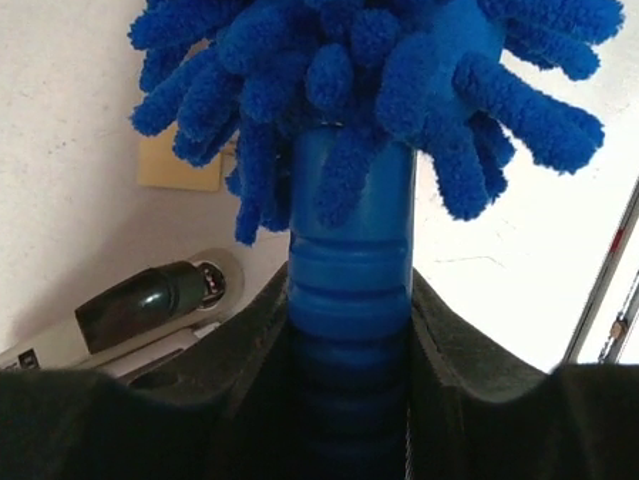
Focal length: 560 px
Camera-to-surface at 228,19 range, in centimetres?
9.8

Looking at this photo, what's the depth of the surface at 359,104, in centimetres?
9.5

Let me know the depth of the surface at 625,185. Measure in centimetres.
27.2

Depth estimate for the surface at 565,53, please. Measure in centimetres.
9.4

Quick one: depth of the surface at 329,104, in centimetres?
9.1

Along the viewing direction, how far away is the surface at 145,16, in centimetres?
10.0

